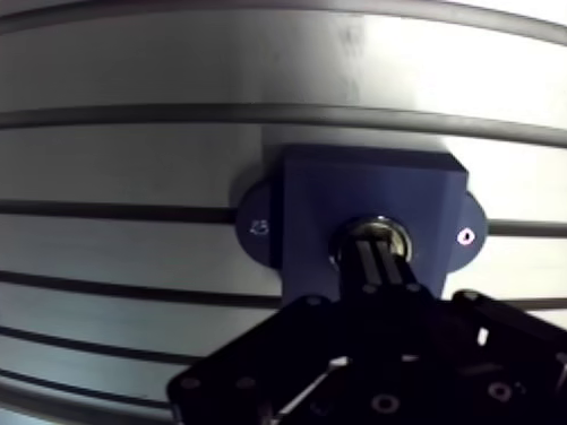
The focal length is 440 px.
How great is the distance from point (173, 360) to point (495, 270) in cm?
19.7

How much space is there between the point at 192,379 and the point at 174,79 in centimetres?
12.8

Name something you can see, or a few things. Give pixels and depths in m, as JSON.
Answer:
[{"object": "metal bearing", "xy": [377, 223], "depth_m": 0.171}, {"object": "dark blue housing", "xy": [315, 192], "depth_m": 0.171}]

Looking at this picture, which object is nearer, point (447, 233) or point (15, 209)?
point (447, 233)

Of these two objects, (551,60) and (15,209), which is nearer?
(551,60)

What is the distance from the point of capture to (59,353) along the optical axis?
259 millimetres

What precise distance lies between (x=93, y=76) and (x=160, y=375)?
18.7 centimetres

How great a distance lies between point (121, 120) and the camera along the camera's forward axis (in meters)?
0.192

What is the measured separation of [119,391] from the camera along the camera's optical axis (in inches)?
10.65

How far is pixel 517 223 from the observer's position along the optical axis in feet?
0.674

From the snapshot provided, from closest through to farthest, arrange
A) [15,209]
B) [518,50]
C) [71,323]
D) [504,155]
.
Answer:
[518,50] < [504,155] < [15,209] < [71,323]

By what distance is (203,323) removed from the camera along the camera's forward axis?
9.28 inches

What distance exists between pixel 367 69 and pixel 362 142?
0.032 m

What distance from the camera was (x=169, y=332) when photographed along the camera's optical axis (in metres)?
0.241

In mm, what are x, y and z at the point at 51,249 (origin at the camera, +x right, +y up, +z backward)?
(-131, -20, -221)

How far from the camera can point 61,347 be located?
10.13 inches

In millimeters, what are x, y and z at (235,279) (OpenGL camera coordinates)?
(-24, -34, -221)

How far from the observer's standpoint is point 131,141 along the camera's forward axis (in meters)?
0.190
